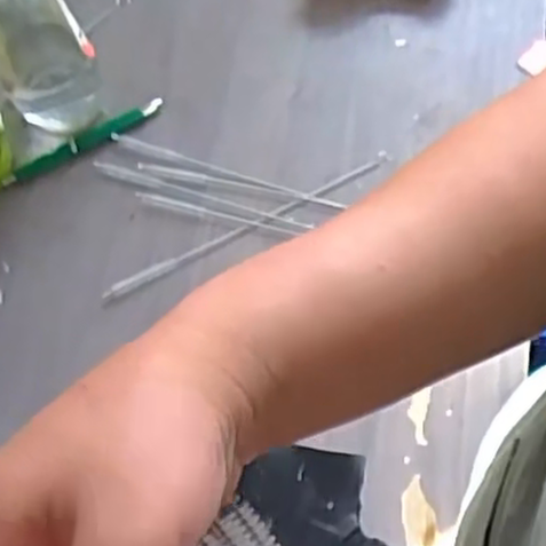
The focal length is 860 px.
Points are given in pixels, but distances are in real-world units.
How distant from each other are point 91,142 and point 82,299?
0.12 m

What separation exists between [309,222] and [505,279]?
365 millimetres

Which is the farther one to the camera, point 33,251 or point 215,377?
point 33,251

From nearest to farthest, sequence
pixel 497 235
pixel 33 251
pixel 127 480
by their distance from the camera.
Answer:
pixel 127 480 → pixel 497 235 → pixel 33 251

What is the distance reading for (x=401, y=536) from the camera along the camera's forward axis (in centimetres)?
54.9

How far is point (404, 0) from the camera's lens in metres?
0.74

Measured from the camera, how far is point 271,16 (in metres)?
0.74

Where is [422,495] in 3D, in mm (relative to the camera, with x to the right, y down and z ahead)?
(100, 148, 558)

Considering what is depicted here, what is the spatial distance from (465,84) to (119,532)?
565 mm

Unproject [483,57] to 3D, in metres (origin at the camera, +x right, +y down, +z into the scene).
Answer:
(0.175, -0.179, 0.705)

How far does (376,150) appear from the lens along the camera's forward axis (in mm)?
664

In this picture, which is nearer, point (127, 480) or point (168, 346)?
point (127, 480)

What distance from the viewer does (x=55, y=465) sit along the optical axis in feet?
0.72

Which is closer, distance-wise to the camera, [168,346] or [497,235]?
[168,346]

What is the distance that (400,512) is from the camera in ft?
1.83

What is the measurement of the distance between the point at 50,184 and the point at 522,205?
47.2 cm

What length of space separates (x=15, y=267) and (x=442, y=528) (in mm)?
360

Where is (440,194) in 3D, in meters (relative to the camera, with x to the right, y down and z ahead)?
(0.056, -0.027, 0.285)

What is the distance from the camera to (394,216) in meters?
0.28

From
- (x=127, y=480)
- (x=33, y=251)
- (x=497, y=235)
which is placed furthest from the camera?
(x=33, y=251)

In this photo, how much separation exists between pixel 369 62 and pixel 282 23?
86 mm

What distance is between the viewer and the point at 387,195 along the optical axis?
11.48 inches

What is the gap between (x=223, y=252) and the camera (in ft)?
2.11
